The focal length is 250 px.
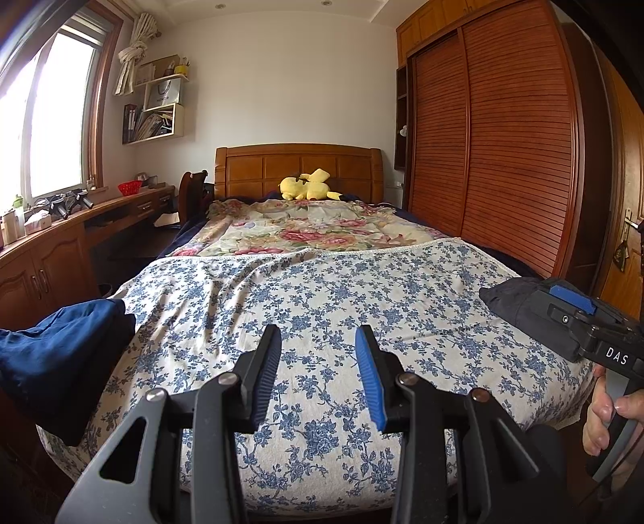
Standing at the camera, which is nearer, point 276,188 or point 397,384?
point 397,384

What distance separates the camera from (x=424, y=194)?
1.625 m

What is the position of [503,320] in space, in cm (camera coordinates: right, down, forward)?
(49.8, 14.1, 52.3)

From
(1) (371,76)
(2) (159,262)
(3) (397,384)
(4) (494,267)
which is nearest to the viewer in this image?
(3) (397,384)

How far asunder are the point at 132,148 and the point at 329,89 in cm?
186.4

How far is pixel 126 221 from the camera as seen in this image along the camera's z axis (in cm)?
119.7

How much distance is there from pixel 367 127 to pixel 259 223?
139.6 centimetres

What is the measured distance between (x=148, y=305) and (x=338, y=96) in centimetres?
214.2

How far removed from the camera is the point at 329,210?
1694mm

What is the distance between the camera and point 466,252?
0.886 m

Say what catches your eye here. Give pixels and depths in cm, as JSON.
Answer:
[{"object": "wooden headboard", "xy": [298, 165], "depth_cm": 194.1}, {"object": "pink floral quilt", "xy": [298, 230], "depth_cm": 134.5}, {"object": "yellow plush toy", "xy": [308, 186], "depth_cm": 184.6}, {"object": "bed cover", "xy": [322, 290], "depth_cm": 71.4}, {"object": "slatted wardrobe", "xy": [503, 153], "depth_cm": 81.5}, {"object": "folded dark grey garment", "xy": [507, 300], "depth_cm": 51.9}]

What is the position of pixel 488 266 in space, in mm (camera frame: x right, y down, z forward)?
(631, -6, 769)

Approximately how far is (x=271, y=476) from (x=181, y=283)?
2.099ft

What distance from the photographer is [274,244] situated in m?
1.068

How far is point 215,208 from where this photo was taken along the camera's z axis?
1.599 meters

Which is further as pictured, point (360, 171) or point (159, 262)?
point (360, 171)

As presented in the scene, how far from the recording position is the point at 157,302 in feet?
1.881

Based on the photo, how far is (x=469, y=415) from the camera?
0.061 metres
